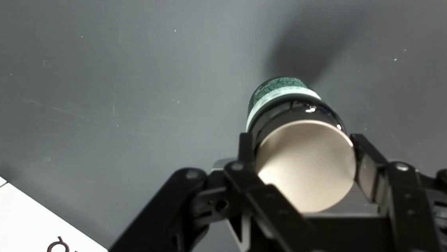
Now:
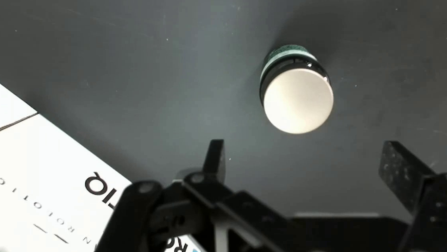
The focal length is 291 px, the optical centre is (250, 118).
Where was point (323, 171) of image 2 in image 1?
hidden
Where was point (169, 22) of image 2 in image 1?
[120, 112]
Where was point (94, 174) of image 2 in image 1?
[58, 238]
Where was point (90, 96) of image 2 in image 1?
[54, 169]
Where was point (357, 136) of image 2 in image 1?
hidden
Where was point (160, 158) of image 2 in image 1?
[119, 223]
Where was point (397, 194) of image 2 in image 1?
on the gripper
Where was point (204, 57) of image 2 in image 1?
[153, 140]
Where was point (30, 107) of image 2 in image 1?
[0, 177]
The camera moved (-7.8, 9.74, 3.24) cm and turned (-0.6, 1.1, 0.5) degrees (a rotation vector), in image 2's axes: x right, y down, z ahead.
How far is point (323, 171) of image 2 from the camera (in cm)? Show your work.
In image 1: hidden, so can't triangulate
Depth ≈ 38.4 cm
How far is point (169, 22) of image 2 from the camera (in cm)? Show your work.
In image 1: (120, 112)
Lens distortion: small
With the camera's turn undone = (120, 112) rotated by (0.6, -1.1, -0.5) degrees = (113, 110)
Disparity in y = 110 − 22 = 88 px
Pixels from centre = 110 − 118 = -8 px
Depth = (focal length × move down − pixels from centre × move ahead) ÷ disparity = (291 × 9.74 − (-8) × 3.24) ÷ 88 = (2834.34 − (-25.92)) ÷ 88 = 2860.26 ÷ 88 = 32.5 cm
